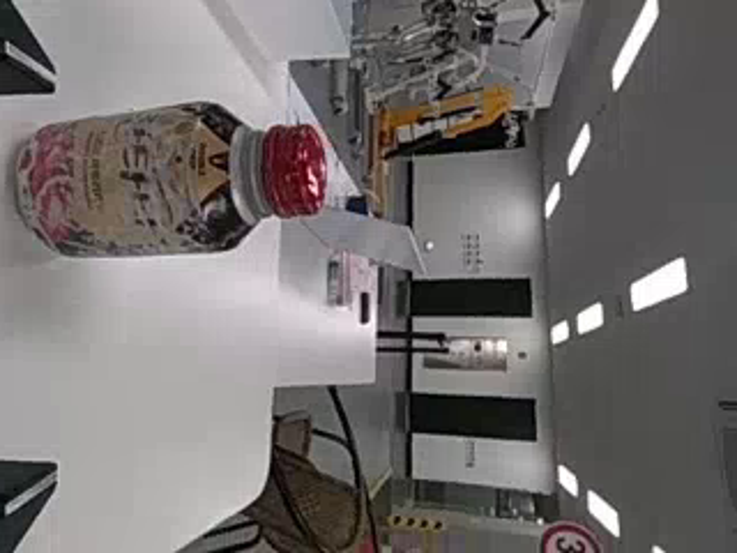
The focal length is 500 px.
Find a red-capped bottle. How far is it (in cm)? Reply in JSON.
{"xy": [160, 180], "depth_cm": 19.5}
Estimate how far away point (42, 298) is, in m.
0.24
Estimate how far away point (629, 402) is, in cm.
491.8
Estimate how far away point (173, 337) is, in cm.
34.9
